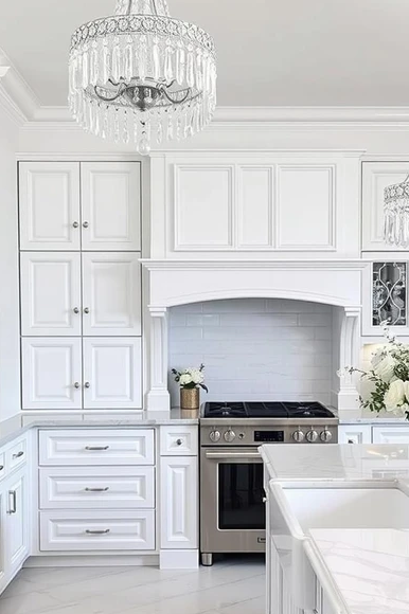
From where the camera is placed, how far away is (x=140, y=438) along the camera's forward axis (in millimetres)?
4220

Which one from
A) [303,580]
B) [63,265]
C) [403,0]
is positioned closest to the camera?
[303,580]

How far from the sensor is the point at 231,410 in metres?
4.44

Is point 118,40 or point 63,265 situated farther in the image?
point 63,265

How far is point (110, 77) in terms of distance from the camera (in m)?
1.92

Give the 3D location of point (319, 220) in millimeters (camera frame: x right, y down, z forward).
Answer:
(710, -527, 4470)

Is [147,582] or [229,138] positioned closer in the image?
[147,582]

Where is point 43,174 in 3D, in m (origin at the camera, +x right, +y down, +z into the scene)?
(-1.01, -0.83, 4.62)

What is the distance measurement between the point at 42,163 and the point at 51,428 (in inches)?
66.0

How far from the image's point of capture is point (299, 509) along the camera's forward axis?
228 centimetres

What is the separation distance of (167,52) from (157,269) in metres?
2.57

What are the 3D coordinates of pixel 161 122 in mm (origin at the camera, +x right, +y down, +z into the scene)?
(-127, -543, 2180)

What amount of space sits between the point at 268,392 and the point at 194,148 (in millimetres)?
1680

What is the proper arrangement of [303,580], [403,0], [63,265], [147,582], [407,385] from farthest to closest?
[63,265] → [147,582] → [403,0] → [407,385] → [303,580]

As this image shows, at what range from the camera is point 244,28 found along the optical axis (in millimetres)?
3450

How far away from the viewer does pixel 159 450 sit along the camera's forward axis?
13.8ft

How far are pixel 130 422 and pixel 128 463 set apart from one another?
0.83ft

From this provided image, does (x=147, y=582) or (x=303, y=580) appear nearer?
(x=303, y=580)

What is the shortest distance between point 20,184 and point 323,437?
8.04 ft

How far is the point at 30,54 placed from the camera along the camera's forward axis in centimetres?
378

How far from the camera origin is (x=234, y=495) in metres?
4.18

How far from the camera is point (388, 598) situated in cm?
117

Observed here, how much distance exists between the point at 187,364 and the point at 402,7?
2.57m
